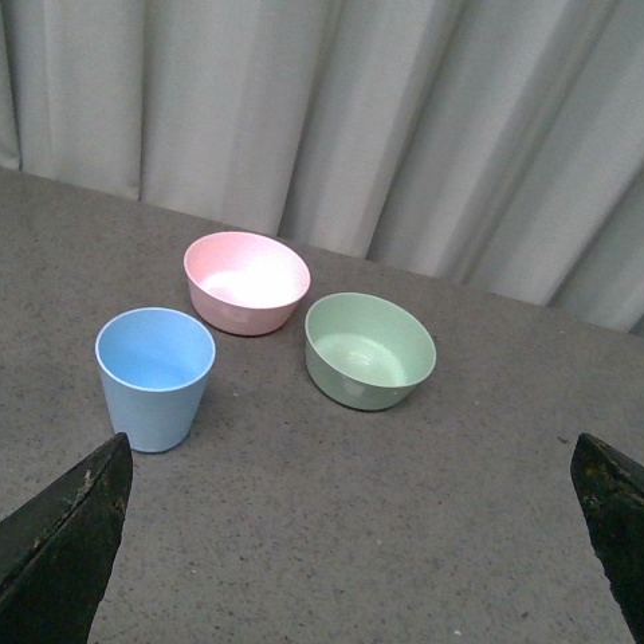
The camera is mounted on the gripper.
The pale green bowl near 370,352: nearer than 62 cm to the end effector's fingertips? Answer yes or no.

yes

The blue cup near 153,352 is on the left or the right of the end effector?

Confirmed: left.

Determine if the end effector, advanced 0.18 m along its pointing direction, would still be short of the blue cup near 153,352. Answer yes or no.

yes

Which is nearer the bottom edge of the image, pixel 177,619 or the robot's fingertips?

Pixel 177,619 is nearer the bottom of the image than the robot's fingertips.

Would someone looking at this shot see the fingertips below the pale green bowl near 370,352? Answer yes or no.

Yes.

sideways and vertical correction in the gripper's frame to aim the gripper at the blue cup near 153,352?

The in-plane displacement from the gripper axis to the blue cup near 153,352 amounts to 11.8 cm left and 14.6 cm down.

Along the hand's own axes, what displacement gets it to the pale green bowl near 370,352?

The gripper should go 6.1 cm right, 21.2 cm down and 36.5 cm forward.

